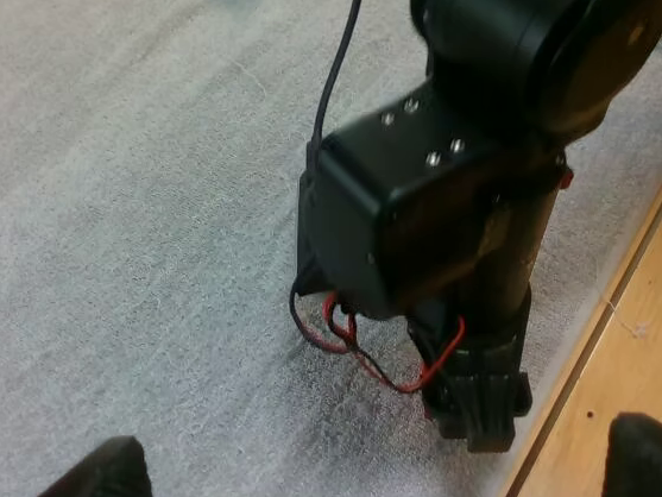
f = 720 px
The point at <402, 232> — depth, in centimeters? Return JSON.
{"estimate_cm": 24.9}
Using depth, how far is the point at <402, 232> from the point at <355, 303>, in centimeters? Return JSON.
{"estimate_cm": 4.7}
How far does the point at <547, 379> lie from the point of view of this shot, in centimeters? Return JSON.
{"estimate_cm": 45.2}
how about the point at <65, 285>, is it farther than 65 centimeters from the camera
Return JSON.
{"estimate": false}
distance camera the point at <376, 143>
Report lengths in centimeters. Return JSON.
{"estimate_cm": 25.5}
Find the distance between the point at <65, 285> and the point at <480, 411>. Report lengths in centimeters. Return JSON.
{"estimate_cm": 32.1}
